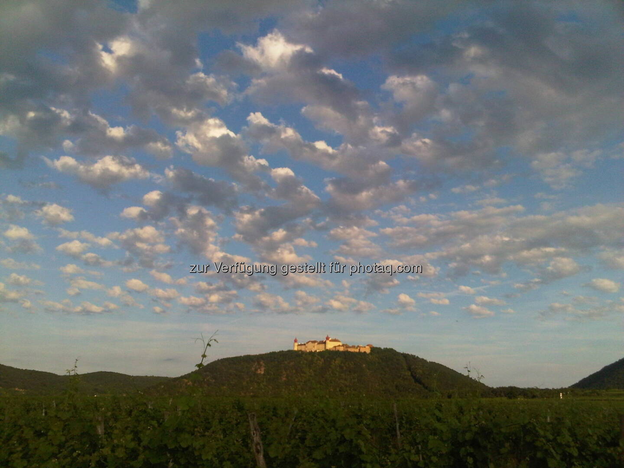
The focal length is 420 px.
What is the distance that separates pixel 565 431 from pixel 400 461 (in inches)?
88.0

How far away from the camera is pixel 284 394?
72.5 feet

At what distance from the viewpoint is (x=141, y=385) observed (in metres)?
13.5

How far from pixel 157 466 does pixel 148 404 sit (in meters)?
6.44

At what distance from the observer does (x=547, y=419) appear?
302 inches

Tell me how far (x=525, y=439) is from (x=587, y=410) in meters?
14.8

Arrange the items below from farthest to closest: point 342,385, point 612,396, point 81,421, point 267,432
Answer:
point 342,385 > point 612,396 > point 267,432 > point 81,421

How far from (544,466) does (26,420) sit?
10042 millimetres

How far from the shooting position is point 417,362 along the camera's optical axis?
262ft

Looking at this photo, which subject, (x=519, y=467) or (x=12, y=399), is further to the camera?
(x=12, y=399)

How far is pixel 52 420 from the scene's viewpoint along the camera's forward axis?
808cm

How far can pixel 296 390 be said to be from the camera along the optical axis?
55.4 meters

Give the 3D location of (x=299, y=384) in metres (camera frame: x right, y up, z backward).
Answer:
(-2.02, -24.50, -68.62)

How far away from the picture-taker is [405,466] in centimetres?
587

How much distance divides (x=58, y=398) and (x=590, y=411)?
1885cm

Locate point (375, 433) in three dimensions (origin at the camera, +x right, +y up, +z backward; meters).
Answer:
(1.42, -4.49, -9.45)

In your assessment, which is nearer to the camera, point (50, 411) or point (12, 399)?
point (50, 411)

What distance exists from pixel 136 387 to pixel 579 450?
1156 centimetres

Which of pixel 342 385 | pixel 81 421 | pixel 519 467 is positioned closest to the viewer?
pixel 519 467

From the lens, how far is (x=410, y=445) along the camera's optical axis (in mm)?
6934

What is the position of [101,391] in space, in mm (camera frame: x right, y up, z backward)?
(-10051, -7546, -20094)

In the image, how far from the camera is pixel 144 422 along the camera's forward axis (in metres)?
8.61
